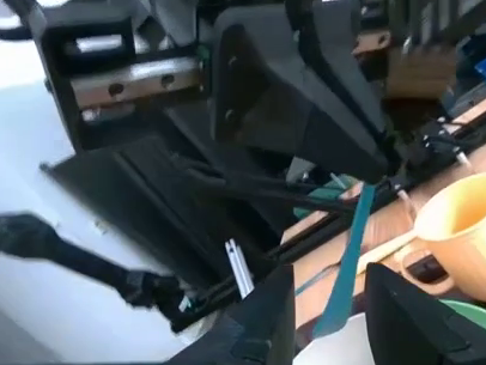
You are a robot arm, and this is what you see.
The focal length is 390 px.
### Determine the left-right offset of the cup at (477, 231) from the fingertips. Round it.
13 cm to the right

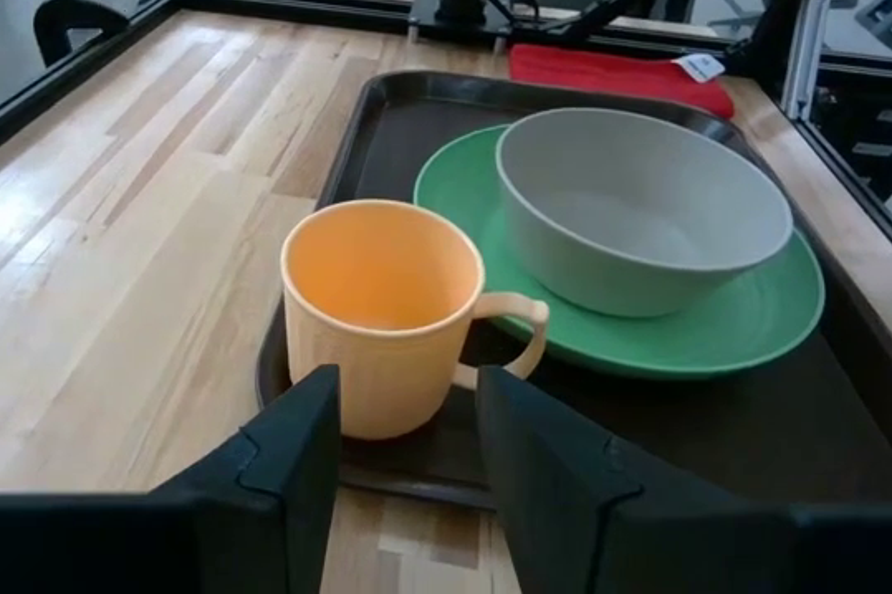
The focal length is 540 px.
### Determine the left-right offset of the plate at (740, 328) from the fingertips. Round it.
21 cm to the right

